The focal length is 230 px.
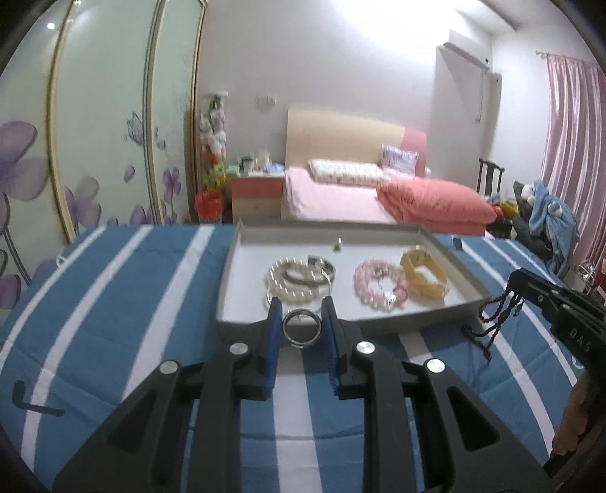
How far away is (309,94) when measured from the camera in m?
1.827

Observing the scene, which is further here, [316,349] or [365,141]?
[365,141]

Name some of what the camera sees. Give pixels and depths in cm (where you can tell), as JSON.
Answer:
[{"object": "small ring", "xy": [336, 244]}, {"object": "grey tray", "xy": [227, 288]}, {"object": "silver ring", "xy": [302, 333]}, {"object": "dark red bead strand", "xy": [502, 316]}, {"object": "striped bench", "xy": [113, 303], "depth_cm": 20.9}]

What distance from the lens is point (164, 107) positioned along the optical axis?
1186mm

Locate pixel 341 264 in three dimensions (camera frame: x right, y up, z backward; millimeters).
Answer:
(55, -24, -327)

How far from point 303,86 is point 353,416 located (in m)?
2.303

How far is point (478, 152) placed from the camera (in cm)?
223.2

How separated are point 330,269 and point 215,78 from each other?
2.231m

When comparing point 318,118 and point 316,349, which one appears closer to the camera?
point 316,349

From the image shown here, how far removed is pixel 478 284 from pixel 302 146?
2.024 meters

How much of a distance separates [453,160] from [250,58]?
99.02 inches

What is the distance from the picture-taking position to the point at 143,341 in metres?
0.179

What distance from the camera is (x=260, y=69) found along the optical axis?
1.650m

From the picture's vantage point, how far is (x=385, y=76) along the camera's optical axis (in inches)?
69.59

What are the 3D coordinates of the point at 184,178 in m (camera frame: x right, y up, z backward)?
(-1.039, 0.605, -1.792)

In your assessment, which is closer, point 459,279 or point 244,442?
point 244,442

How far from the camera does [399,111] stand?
1961mm

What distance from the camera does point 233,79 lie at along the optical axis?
1.662 meters
